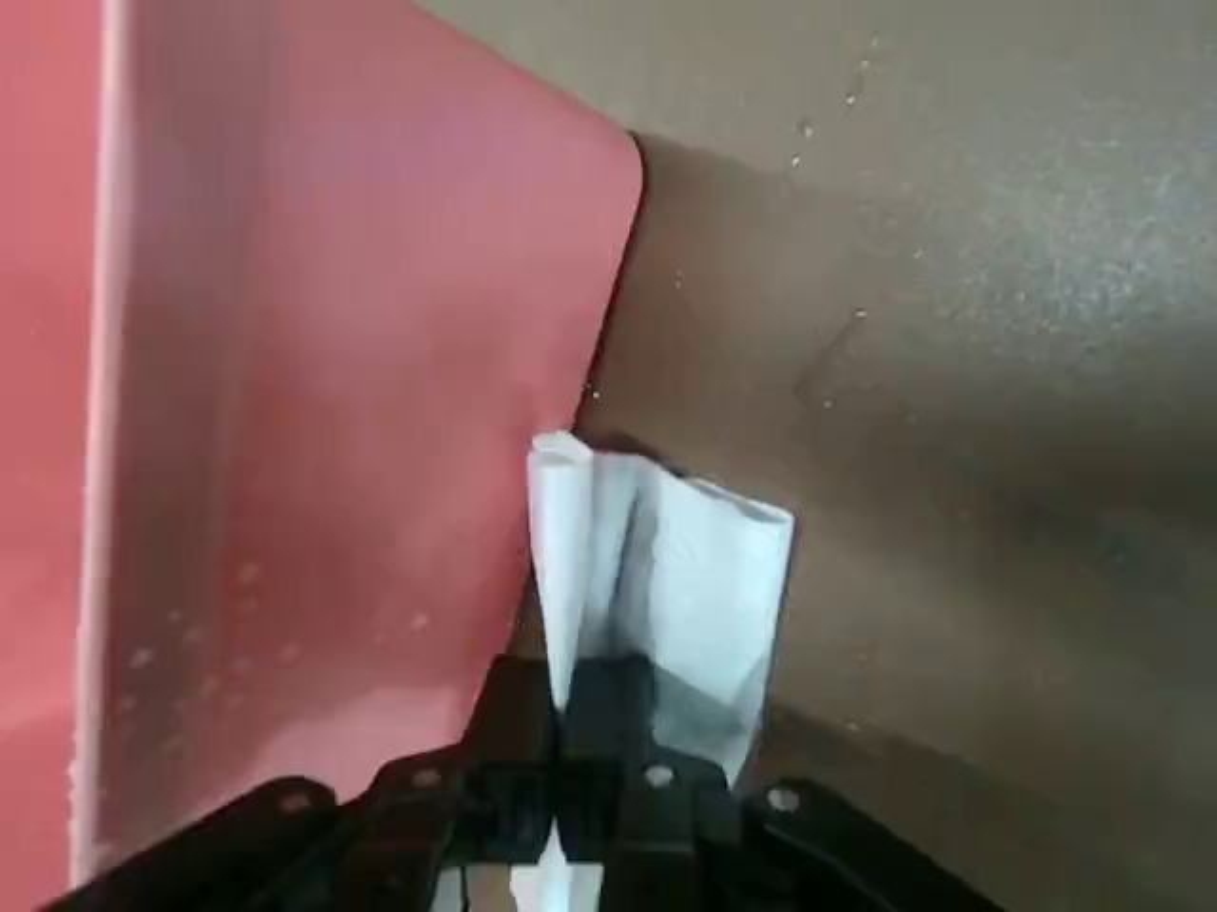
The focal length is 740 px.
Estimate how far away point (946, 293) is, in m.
0.121
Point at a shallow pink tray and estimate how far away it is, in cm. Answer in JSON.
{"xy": [366, 228], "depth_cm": 9.9}
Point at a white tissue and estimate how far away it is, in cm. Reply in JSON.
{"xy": [660, 565], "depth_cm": 15.6}
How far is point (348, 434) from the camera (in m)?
0.112
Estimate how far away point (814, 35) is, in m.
0.129
